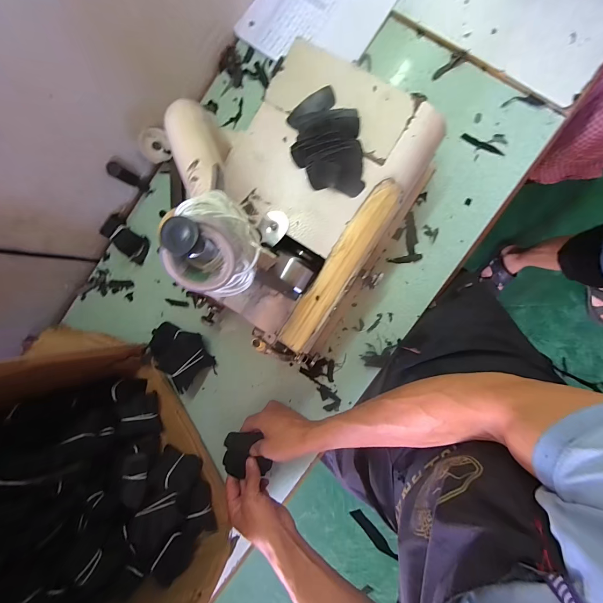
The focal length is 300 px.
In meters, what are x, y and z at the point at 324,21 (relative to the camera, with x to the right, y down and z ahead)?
(0.039, -0.476, 0.509)

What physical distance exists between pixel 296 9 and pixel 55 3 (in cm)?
36.8

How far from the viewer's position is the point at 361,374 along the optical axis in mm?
504

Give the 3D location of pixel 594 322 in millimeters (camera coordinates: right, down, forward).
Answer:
(1118, 81, 1142)

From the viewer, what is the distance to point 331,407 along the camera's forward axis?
0.515m

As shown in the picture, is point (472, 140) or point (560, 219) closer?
point (472, 140)

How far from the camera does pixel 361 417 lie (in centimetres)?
37.5

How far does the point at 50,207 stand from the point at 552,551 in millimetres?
663

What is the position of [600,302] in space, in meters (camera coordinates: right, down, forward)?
(1.101, 0.003, 1.103)

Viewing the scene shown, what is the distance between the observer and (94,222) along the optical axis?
523mm

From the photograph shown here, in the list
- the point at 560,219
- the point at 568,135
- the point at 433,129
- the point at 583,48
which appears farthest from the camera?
the point at 560,219

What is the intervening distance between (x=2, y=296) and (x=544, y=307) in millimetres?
1577

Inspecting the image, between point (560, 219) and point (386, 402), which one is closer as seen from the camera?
point (386, 402)

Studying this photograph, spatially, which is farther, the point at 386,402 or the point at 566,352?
the point at 566,352

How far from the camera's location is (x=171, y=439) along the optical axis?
540 millimetres

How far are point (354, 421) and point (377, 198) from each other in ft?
0.912

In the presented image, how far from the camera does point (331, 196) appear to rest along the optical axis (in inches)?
14.58

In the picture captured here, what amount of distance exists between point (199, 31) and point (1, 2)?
260 mm

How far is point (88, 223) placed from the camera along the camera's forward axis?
0.514m

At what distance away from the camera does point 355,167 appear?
36.2cm

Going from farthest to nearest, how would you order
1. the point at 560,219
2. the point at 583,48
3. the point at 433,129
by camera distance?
the point at 560,219
the point at 583,48
the point at 433,129

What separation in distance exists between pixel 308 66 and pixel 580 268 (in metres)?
0.880

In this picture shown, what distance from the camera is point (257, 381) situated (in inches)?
20.98
